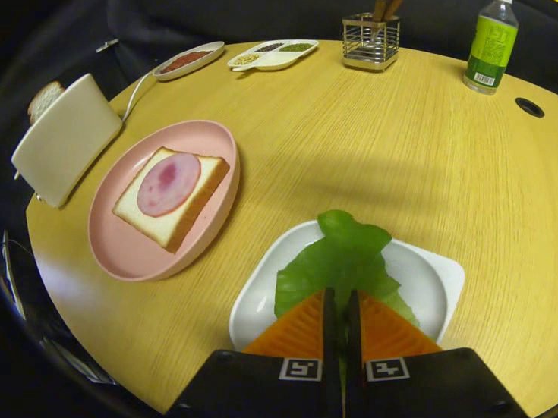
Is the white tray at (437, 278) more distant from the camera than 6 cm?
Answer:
yes
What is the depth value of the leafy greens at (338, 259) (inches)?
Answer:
6.5 in.
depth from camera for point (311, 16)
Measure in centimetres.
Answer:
It's 44.4 cm away.
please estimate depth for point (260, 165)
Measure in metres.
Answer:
I'd estimate 0.258 m.
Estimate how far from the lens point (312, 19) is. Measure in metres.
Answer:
Roughly 0.452 m.
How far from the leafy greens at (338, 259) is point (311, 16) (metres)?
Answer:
My estimate is 0.658 m.
